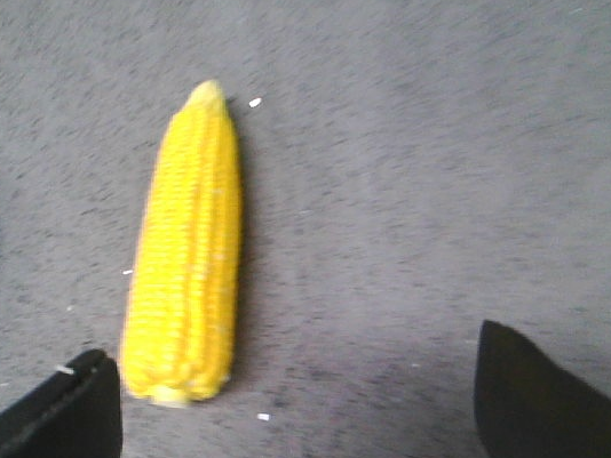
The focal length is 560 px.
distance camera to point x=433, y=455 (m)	0.259
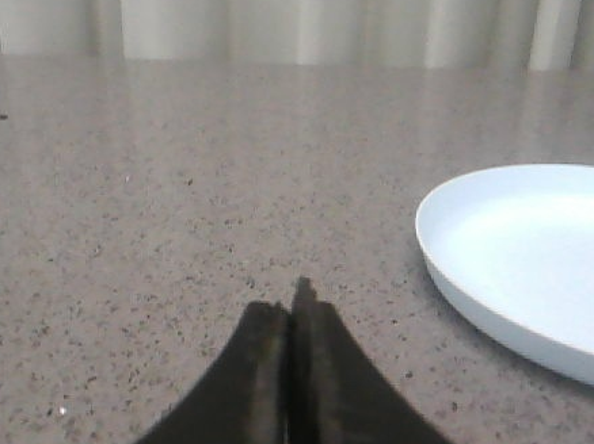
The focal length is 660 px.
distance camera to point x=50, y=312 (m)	0.272
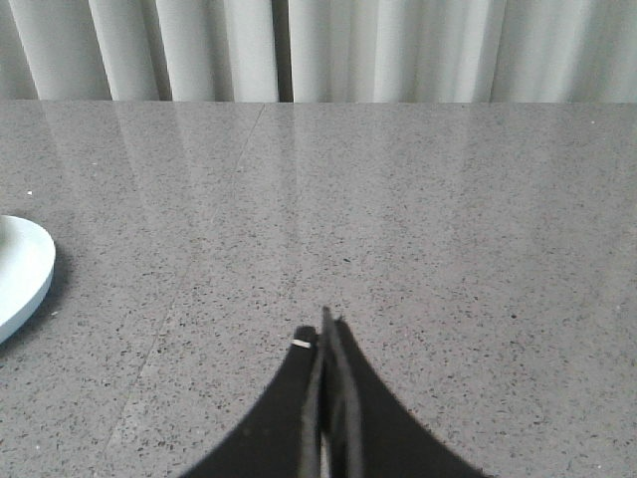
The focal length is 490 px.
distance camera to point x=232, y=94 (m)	0.719
